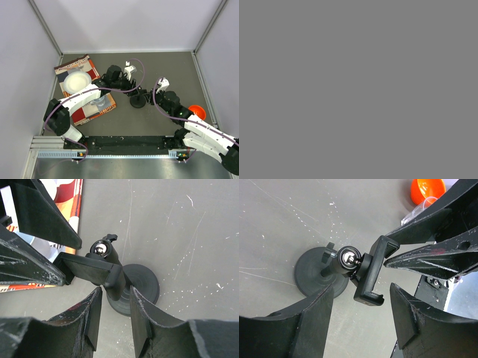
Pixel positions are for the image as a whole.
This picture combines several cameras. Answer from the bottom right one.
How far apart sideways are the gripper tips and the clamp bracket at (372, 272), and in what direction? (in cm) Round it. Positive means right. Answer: 1
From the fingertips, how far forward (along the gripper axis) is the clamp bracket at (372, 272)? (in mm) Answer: 5
